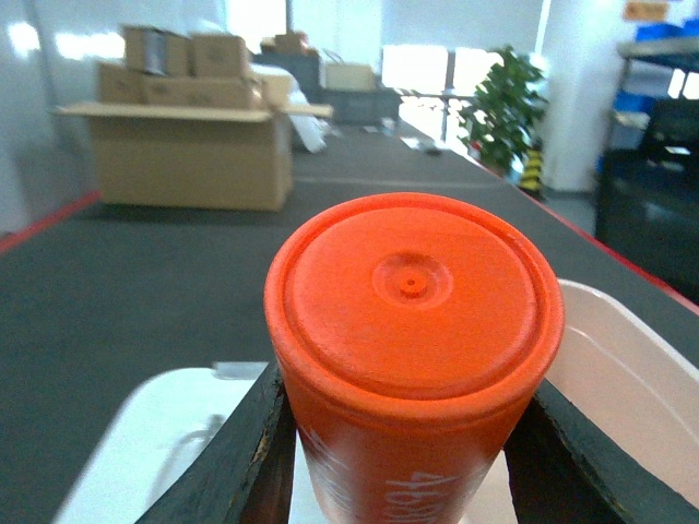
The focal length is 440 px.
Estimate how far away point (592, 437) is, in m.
0.070
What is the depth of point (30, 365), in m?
0.549
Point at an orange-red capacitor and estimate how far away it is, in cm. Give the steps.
Pixel: (414, 316)
Edges: (277, 358), (554, 358)
Apparent size = 554 - 277 = 277 px
Real size ~ 4.1 cm
Distance from the camera = focal length * real size / apparent size = 440 * 4.1 / 277 = 6.5 cm
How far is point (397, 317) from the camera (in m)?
0.066
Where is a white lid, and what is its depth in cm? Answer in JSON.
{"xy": [142, 437], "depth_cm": 44.0}
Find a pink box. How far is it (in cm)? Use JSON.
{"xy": [635, 383], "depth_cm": 37.4}
